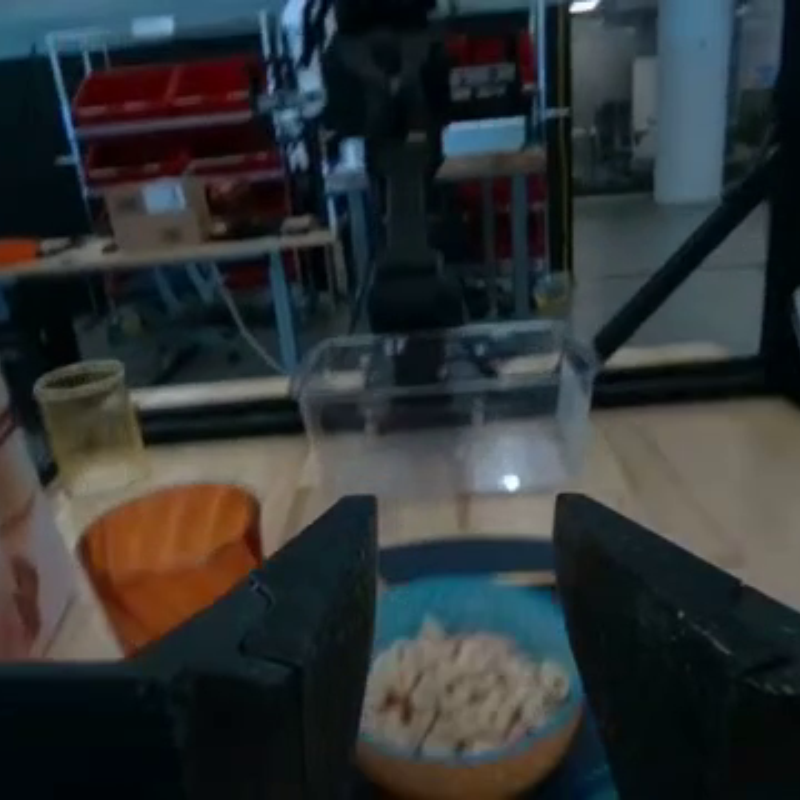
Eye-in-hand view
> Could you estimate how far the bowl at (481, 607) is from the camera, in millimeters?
381
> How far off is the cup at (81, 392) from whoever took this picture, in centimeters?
64.6
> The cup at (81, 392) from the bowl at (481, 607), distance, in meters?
0.443
